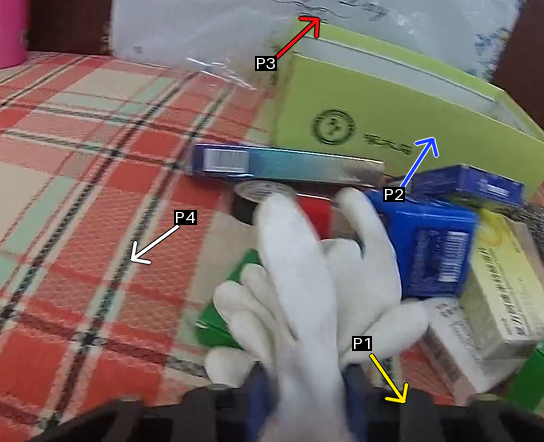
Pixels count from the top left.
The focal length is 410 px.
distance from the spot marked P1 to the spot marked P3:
44.7 cm
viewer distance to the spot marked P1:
8.6 cm
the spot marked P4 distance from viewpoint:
22.5 cm
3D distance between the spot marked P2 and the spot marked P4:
26.1 cm
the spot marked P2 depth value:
33.0 cm
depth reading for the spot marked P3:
43.2 cm
